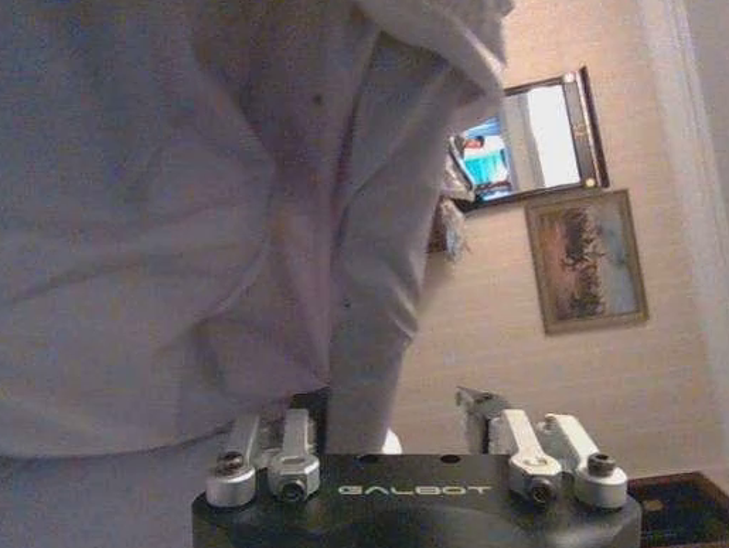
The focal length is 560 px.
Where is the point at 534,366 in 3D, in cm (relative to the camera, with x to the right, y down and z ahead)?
(108.1, 58.7, 351.4)

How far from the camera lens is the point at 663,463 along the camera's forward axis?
3.383m

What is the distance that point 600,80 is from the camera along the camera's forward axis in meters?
3.449

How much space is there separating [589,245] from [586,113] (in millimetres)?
810

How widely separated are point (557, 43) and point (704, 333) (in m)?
2.022

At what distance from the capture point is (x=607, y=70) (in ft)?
11.296

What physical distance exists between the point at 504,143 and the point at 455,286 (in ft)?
3.144

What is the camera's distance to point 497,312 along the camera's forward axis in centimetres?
355.4

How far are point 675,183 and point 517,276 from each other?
1.111m

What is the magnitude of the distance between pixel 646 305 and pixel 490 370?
1.037 m

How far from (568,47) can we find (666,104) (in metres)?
0.695

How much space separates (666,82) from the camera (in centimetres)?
338.6

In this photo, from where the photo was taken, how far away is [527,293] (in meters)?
3.522

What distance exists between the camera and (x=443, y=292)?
3.611m

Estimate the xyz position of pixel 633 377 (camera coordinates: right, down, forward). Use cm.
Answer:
(167.2, 64.4, 341.2)

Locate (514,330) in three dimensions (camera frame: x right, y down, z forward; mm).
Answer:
(959, 363, 3534)

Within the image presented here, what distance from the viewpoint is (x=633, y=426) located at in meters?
3.413

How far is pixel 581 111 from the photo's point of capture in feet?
11.158
